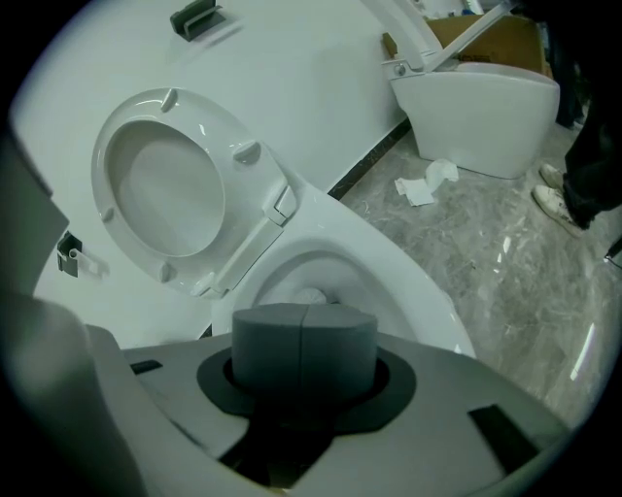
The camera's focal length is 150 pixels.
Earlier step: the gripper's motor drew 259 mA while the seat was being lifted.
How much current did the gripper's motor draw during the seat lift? The gripper's motor drew 259 mA during the seat lift.
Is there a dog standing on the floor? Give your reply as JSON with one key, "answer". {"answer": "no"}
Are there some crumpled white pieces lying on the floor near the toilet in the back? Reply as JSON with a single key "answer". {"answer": "yes"}
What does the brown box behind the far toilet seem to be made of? Cardboard
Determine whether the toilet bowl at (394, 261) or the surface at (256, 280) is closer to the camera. toilet bowl at (394, 261)
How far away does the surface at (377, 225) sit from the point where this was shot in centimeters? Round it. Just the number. 59
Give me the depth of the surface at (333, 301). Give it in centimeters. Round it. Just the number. 38
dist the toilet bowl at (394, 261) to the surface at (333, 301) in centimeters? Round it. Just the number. 28
